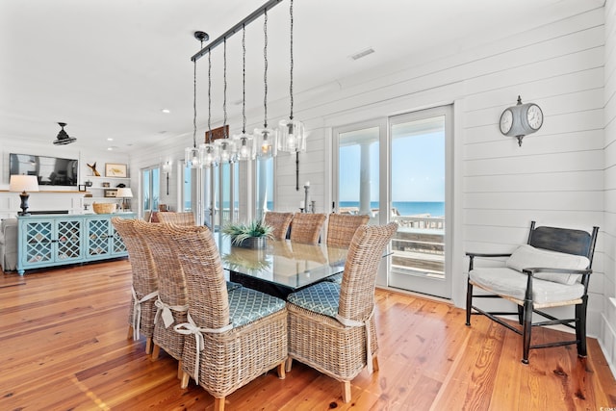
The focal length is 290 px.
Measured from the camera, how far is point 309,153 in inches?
169

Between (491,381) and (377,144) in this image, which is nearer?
(491,381)

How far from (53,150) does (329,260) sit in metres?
9.33

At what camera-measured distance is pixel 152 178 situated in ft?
27.0

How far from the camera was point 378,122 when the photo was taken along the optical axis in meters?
3.61

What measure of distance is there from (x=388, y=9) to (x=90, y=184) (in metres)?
9.07

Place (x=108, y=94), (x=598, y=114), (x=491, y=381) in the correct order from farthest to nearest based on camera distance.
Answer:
(x=108, y=94) → (x=598, y=114) → (x=491, y=381)

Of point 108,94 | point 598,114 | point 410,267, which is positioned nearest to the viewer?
point 598,114

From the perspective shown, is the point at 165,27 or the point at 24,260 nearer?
the point at 165,27

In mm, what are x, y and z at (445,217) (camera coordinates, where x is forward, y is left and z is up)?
(3162, -1477, -124)

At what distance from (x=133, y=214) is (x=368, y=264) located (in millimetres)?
5546

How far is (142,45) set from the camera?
2.96 metres

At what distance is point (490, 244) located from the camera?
9.20 feet

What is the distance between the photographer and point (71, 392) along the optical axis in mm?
1711

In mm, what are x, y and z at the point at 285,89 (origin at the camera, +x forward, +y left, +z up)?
(4195, 323, 1664)

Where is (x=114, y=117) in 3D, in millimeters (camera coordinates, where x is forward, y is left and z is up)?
(5531, 3653, 1650)

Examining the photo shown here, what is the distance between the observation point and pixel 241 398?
1.66 meters

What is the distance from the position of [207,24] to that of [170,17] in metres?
0.30

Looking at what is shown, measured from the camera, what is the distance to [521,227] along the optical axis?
8.68 feet

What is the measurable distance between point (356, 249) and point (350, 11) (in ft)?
6.78

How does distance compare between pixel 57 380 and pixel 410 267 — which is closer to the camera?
pixel 57 380

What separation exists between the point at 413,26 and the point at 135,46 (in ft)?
8.94

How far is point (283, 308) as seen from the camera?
71.6 inches
